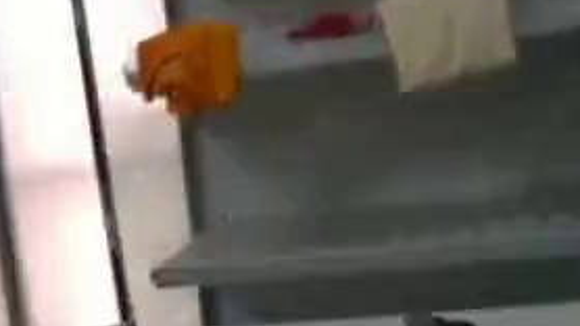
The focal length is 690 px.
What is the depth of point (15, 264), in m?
2.047
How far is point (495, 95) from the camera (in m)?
1.457
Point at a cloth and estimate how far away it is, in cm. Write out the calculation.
Location: (445, 21)
Edge pixels: (391, 47), (509, 15)
Size in pixels = √((509 - 391)² + (47 - 15)²) = 122 px
Physical size ≈ 19.2 cm
Depth = focal length · physical size / size in pixels = 690 · 19.2 / 122 = 108.6 cm
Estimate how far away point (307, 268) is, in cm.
120.5
